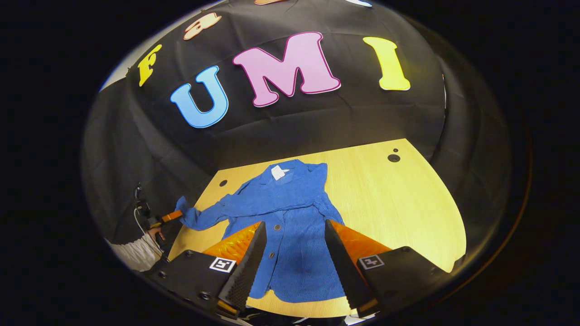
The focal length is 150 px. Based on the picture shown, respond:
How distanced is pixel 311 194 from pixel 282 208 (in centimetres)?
10.8

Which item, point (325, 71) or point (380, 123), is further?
point (380, 123)

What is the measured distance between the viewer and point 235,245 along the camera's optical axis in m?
0.094

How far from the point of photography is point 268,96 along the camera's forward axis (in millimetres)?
509

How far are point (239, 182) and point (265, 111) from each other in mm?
419

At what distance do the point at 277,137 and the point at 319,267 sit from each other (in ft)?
1.972

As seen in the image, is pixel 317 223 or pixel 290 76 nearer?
pixel 317 223

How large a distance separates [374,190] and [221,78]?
0.759 meters

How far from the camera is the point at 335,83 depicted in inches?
17.08

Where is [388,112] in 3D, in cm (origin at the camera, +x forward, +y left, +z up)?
(47.6, -41.4, 26.3)

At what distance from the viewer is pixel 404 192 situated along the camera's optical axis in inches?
14.12

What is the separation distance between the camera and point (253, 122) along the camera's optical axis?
61.1 cm

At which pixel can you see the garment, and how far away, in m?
[290, 212], 0.452 m

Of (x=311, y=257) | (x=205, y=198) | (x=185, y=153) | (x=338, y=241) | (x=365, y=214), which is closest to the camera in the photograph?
(x=338, y=241)

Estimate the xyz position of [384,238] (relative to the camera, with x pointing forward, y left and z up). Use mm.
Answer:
(274, -239, -211)

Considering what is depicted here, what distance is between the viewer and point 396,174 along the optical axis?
1.418ft

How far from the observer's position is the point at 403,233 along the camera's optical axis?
0.257 m

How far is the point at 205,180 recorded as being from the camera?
90.0 cm
